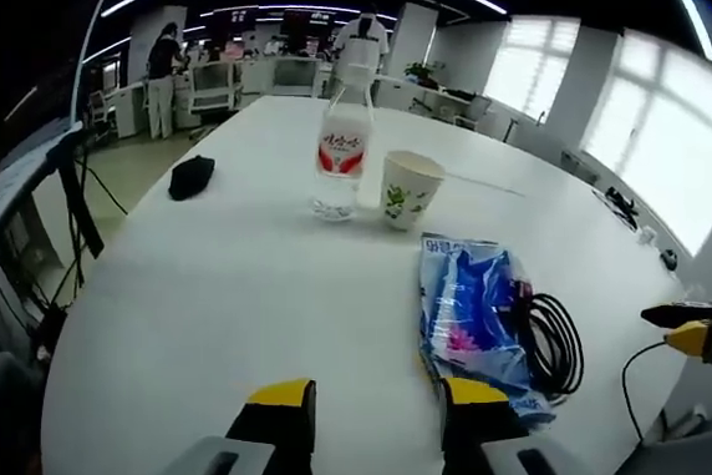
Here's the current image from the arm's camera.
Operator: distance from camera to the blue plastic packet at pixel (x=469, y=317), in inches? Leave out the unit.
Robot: 8.5
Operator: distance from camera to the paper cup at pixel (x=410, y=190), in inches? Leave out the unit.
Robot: 10.8
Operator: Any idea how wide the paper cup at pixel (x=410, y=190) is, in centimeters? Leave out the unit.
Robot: 6.0
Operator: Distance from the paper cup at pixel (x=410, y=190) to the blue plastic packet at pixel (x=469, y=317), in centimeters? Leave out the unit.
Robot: 14.6
